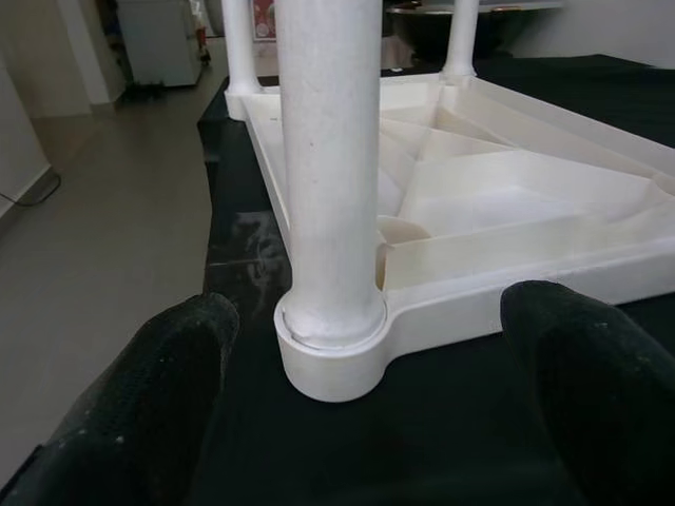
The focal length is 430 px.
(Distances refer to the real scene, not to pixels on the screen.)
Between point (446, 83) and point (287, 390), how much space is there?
0.503 m

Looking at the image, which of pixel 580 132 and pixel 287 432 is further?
pixel 580 132

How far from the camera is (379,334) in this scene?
0.639ft

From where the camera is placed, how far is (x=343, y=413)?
0.673ft

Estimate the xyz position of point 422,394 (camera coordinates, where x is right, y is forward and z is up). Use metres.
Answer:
(0.036, 0.213, -0.069)

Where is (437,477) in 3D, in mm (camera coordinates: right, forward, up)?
(37, 181, -93)

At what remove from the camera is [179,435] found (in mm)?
68

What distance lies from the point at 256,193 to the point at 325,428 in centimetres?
25.7

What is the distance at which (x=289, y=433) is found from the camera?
0.644ft

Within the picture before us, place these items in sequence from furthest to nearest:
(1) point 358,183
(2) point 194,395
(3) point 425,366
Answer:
(3) point 425,366, (1) point 358,183, (2) point 194,395

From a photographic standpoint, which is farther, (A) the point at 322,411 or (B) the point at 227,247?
(B) the point at 227,247

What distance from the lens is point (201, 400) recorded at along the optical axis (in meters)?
0.078

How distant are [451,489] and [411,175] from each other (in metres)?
0.248

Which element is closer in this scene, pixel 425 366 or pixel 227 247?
pixel 425 366

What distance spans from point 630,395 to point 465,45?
2.145ft

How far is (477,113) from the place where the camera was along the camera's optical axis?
542 mm

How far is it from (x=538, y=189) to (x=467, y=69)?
32.9 centimetres

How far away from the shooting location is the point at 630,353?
6.6cm

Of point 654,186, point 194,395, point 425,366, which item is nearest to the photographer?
point 194,395

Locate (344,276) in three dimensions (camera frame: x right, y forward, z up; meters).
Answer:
(-0.001, 0.176, -0.010)

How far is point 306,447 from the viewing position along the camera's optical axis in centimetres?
19.1

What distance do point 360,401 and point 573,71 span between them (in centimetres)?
89.1

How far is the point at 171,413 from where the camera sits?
0.066 metres
